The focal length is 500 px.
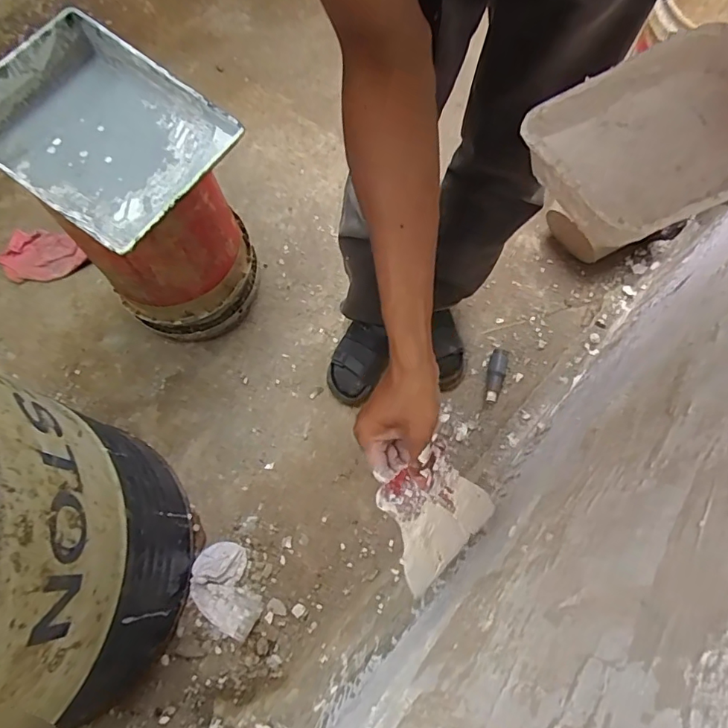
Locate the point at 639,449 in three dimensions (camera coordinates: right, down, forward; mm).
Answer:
(222, 69, 417)

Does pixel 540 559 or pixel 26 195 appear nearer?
pixel 540 559

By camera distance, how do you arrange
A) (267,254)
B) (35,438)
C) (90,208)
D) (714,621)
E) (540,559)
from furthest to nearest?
1. (267,254)
2. (90,208)
3. (35,438)
4. (540,559)
5. (714,621)

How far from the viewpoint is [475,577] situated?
550 millimetres

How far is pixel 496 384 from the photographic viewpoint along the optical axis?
1.15m

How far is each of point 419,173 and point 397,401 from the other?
192mm

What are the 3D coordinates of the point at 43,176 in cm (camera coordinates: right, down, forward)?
(-50.4, -29.5, 76.4)

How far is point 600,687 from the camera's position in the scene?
24.4 cm

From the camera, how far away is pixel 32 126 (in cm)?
81.0

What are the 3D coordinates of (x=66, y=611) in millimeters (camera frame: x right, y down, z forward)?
(-349, 289, 585)

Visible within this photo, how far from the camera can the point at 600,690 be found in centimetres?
24.2

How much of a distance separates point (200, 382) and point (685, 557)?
1048 mm

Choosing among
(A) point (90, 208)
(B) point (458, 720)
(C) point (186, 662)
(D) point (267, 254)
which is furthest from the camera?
(D) point (267, 254)

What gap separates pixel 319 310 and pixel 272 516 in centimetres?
48.9

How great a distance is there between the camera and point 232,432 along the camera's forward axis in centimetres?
111.8

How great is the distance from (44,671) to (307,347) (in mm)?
773

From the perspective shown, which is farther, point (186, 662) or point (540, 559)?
point (186, 662)

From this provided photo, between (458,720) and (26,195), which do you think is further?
(26,195)

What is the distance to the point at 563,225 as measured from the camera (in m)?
1.35

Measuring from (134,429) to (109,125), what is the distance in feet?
2.07

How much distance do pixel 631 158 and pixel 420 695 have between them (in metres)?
0.46

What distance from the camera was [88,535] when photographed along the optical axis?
634 mm

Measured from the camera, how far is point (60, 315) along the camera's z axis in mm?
1234
